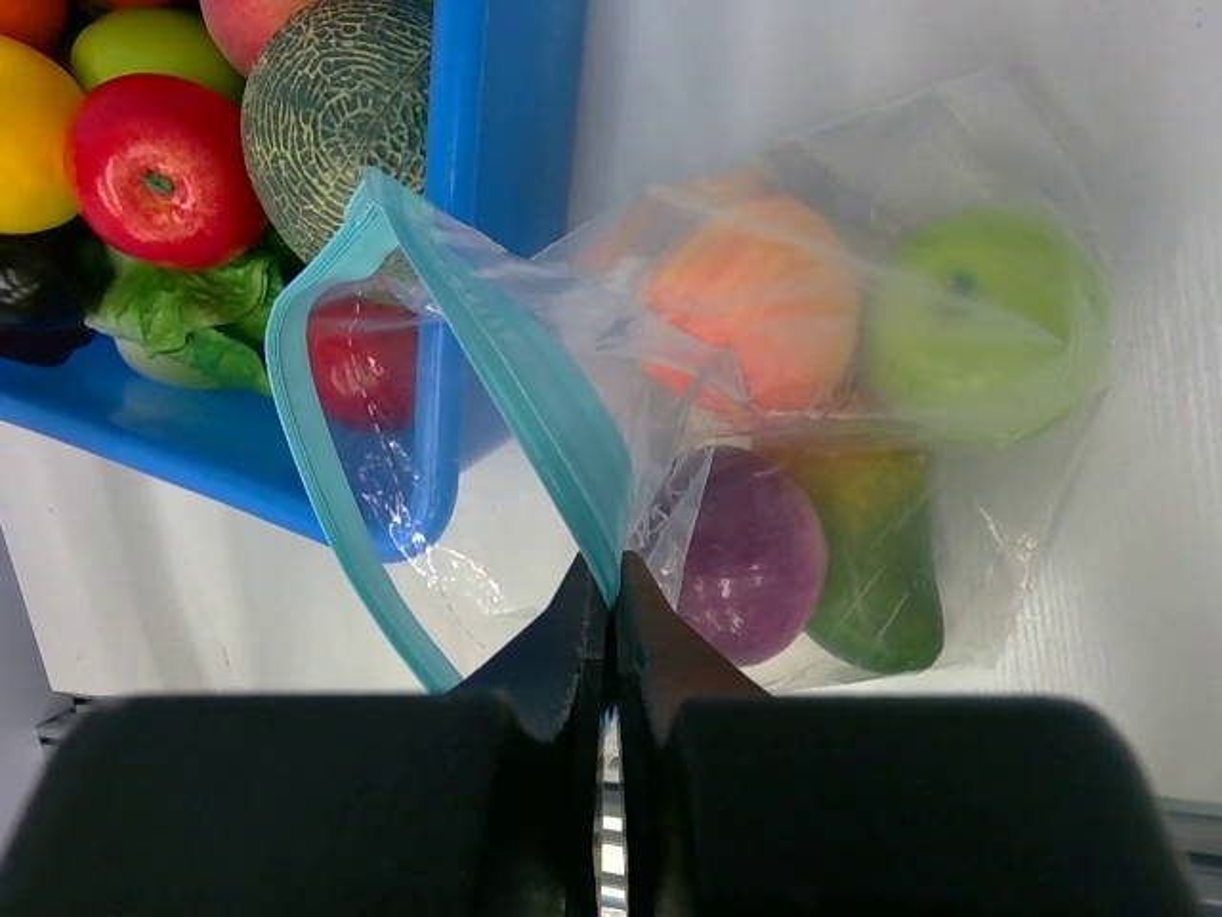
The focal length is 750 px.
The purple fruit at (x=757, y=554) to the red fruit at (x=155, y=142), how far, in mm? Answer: 283mm
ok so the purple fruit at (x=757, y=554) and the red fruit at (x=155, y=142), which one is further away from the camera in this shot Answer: the red fruit
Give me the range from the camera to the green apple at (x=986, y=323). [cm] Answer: 24.7cm
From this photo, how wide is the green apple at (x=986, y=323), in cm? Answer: 8.0cm
